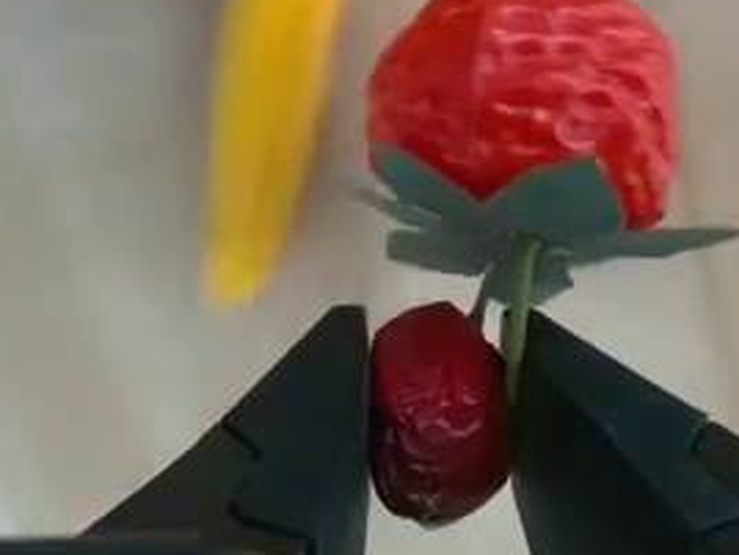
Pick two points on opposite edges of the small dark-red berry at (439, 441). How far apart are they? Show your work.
Physical size ≈ 2.3 cm
Edges: (439, 302), (439, 526)
Size in the image = 526 - 302 = 224 px
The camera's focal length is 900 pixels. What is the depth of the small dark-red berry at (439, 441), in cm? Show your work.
Depth = focal length * physical size / size in the image = 900 * 2.3 / 224 = 9.2 cm
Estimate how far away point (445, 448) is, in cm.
8.9
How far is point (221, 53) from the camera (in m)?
0.123
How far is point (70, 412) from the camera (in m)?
0.139
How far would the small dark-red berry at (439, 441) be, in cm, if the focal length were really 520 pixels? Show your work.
Depth = focal length * physical size / size in the image = 520 * 2.3 / 224 = 5.3 cm
